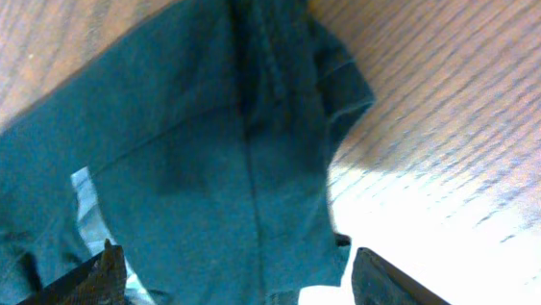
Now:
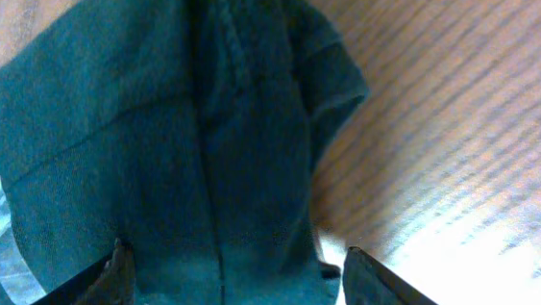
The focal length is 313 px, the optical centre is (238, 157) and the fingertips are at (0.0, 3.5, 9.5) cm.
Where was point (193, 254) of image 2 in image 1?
[238, 227]
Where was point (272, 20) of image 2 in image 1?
[301, 50]
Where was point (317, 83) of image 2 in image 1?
[335, 94]
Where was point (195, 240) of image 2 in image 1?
[239, 216]
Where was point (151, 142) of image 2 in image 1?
[208, 141]
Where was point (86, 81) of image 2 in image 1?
[155, 93]
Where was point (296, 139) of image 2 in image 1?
[318, 138]
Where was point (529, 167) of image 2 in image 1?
[499, 158]
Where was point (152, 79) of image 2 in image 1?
[209, 93]
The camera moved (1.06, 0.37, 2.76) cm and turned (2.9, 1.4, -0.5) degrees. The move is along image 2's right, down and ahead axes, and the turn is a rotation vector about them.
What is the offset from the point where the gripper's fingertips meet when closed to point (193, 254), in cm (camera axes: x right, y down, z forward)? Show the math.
Same point in image 1: (238, 227)
Lens distortion: small
Without the rotation = (238, 227) rotated by (-2.9, -1.4, 0.5) degrees = (230, 244)
Parallax in x = 230 - 193 = 37 px
Pixels from centre = 230 - 238 = -8 px
Depth = (focal length * move right - pixels from centre * move ahead) / parallax = (313 * 1.06 - (-8) * 2.76) / 37 = (331.78 - (-22.08)) / 37 = 353.86 / 37 = 9.6 cm
Right of the camera = (x - centre x) * depth / focal length = (193 - 238) * 9.6 / 313 = -1.4 cm
Down from the camera = (y - centre y) * depth / focal length = (254 - 157) * 9.6 / 313 = 3.0 cm
From the fingertips = (right, down, depth) - fingertips = (-1.4, 3.0, 9.6) - (0.0, 3.5, 9.5) = (-1.4, -0.5, 0.1) cm
If I closed now, would that point be between the fingertips? yes
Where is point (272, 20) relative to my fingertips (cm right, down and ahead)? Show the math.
Same point in image 1: (301, 50)
Lens distortion: small
Without the rotation = (301, 50) rotated by (-2.9, -1.4, 0.5) degrees = (293, 68)
Parallax in y = 68 - 20 = 48 px
Pixels from centre = 68 - 157 = -89 px
Depth = (focal length * move down - pixels from centre * move ahead) / parallax = (313 * 0.37 - (-89) * 2.76) / 48 = (115.81 - (-245.64)) / 48 = 361.45 / 48 = 7.5 cm
Right of the camera = (x - centre x) * depth / focal length = (272 - 238) * 7.5 / 313 = 0.8 cm
Down from the camera = (y - centre y) * depth / focal length = (20 - 157) * 7.5 / 313 = -3.3 cm
From the fingertips = (right, down, depth) - fingertips = (0.8, -3.3, 7.5) - (0.0, 3.5, 9.5) = (0.8, -6.8, -2.0) cm
If I closed now, would that point be between the fingertips? no
